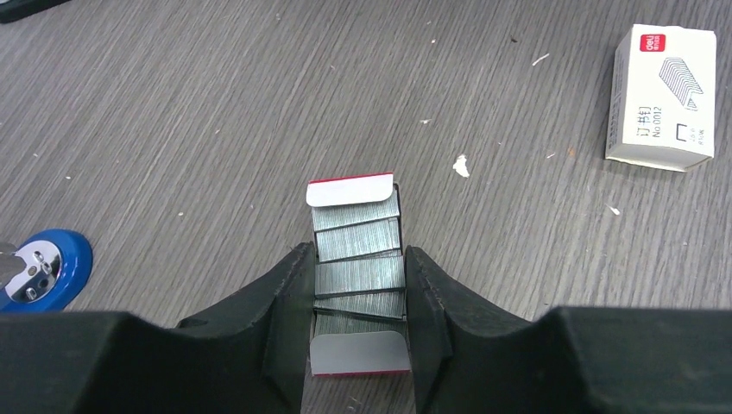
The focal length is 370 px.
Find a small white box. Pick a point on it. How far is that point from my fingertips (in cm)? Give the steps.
Where the fingertips would meet: at (359, 254), depth ~ 14.9 cm
Small white box: at (664, 72), depth ~ 14.3 cm
Forward = object depth - fingertip depth = 14.3 - 14.9 = -0.6 cm
Right of the fingertips ~ 11.8 cm
Down from the fingertips ~ -7.1 cm
Total distance = sqrt(forward**2 + right**2 + down**2) = sqrt((-0.6)**2 + 11.8**2 + (-7.1)**2) = 13.8 cm
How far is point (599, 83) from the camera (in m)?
0.164
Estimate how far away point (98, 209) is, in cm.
18.3
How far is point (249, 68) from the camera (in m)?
0.195
